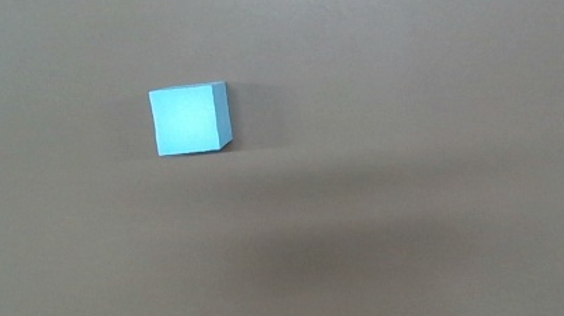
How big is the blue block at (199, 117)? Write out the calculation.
Actual span ≈ 6.9 cm
Edges: (155, 123), (228, 114)
Span in pixels = √((228 - 155)² + (123 - 114)²) = 74 px
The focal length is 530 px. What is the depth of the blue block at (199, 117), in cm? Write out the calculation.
Depth = focal length × actual span / span in pixels = 530 × 6.9 / 74 = 49.4 cm
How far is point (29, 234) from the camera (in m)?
0.575
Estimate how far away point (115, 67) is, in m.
0.538
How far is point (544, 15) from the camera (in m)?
0.521
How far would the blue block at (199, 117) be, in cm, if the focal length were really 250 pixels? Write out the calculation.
Depth = focal length × actual span / span in pixels = 250 × 6.9 / 74 = 23.3 cm
